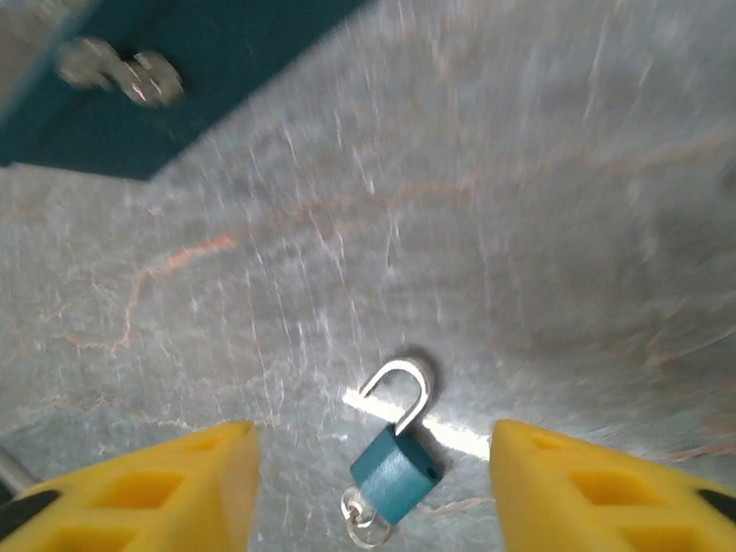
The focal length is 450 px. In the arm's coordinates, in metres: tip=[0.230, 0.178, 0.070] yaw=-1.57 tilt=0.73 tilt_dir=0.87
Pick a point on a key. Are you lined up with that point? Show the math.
Key: at (367, 519)
Where the gripper would land if lowered vertically: (478, 381)
Offset right in the image ≈ -0.042 m
Offset up in the image ≈ -0.057 m
Image right, in the arm's axes = (cos(yaw), sin(yaw)) = (cos(-1.57), sin(-1.57)) = (0.001, -1.000)
Image up, in the arm's axes = (-sin(yaw), cos(yaw)) = (1.000, 0.001)
Move = offset right × image right + offset up × image up = -0.042 × (0.001, -1.000) + (-0.057) × (1.000, 0.001) = (-0.057, 0.042) m
New position = tip + move = (0.230, 0.178) + (-0.057, 0.042) = (0.173, 0.220) m
Length of the move = √((-0.057)² + 0.042²) = 0.071 m
Lined up (within 0.02 m)? 0.071 ≥ 0.02, so no
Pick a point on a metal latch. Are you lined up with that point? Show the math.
Metal latch: at (124, 71)
Where the gripper would land if lowered vertically: (478, 381)
Offset right in the image ≈ -0.106 m
Offset up in the image ≈ 0.103 m
Image right, in the arm's axes = (cos(yaw), sin(yaw)) = (cos(-1.57), sin(-1.57)) = (0.001, -1.000)
Image up, in the arm's axes = (-sin(yaw), cos(yaw)) = (1.000, 0.001)
Move = offset right × image right + offset up × image up = -0.106 × (0.001, -1.000) + 0.103 × (1.000, 0.001) = (0.103, 0.106) m
New position = tip + move = (0.230, 0.178) + (0.103, 0.106) = (0.333, 0.284) m
Length of the move = √(0.103² + 0.106²) = 0.148 m
Lined up (within 0.02 m)? 0.148 ≥ 0.02, so no
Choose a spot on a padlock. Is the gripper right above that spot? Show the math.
Padlock: at (396, 473)
Where the gripper would land if lowered vertically: (478, 381)
Offset right in the image ≈ -0.023 m
Offset up in the image ≈ -0.031 m
Image right, in the arm's axes = (cos(yaw), sin(yaw)) = (cos(-1.57), sin(-1.57)) = (0.001, -1.000)
Image up, in the arm's axes = (-sin(yaw), cos(yaw)) = (1.000, 0.001)
Move = offset right × image right + offset up × image up = -0.023 × (0.001, -1.000) + (-0.031) × (1.000, 0.001) = (-0.031, 0.023) m
New position = tip + move = (0.230, 0.178) + (-0.031, 0.023) = (0.199, 0.201) m
Length of the move = √((-0.031)² + 0.023²) = 0.039 m
Lined up (within 0.02 m)? 0.039 ≥ 0.02, so no
